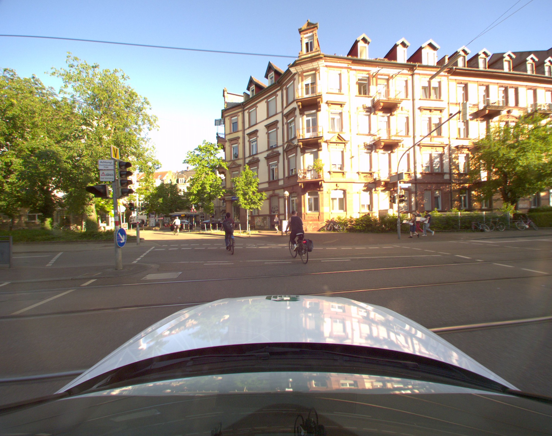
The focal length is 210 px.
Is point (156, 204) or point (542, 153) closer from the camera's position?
point (542, 153)

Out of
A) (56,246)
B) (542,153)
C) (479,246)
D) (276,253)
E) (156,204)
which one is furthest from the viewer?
(156,204)

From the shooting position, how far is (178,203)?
49583mm

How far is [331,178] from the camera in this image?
746 inches

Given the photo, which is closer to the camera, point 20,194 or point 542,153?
point 20,194

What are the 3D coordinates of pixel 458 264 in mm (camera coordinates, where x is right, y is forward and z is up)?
(5508, 6359, -1464)

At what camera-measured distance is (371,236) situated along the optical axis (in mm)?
15457

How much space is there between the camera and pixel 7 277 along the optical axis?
215 inches

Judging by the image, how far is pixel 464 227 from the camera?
15.9 m

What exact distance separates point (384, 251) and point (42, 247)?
19.7 m

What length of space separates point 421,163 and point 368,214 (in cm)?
754

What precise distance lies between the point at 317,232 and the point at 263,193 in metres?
8.74

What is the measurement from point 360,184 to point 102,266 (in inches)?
750

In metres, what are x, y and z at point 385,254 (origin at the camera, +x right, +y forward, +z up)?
(4.17, 8.16, -1.48)

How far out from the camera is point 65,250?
12.1 m

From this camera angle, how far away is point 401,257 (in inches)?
293

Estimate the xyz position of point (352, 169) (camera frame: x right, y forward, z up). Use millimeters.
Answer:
(6818, 19261, 4300)

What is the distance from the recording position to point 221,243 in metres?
13.6

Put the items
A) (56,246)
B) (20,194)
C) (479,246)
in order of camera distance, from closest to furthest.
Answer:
(479,246) → (56,246) → (20,194)

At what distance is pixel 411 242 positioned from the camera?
12.6 m

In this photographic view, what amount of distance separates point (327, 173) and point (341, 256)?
1230 cm

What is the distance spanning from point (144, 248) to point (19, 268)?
529 centimetres

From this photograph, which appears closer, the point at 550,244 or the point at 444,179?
the point at 550,244
